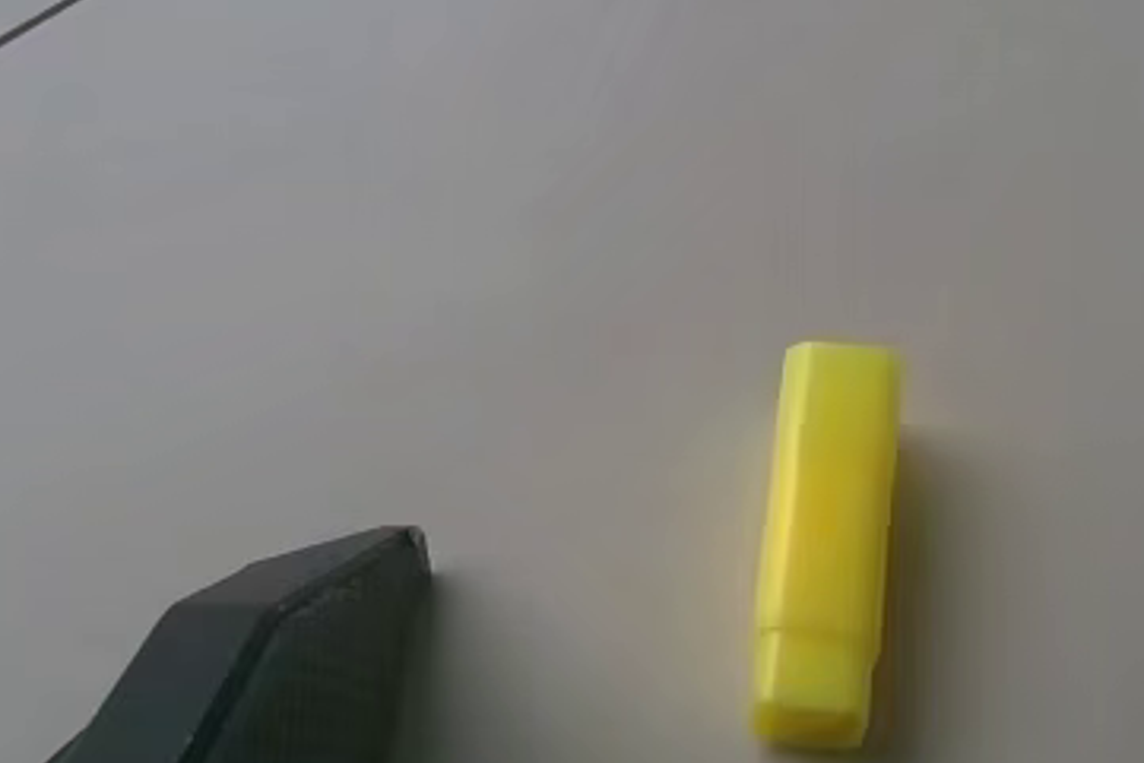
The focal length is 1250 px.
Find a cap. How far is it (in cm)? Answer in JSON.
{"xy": [828, 539], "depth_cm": 9.4}
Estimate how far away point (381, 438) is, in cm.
10.9
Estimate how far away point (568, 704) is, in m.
0.098
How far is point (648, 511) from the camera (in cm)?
10.7
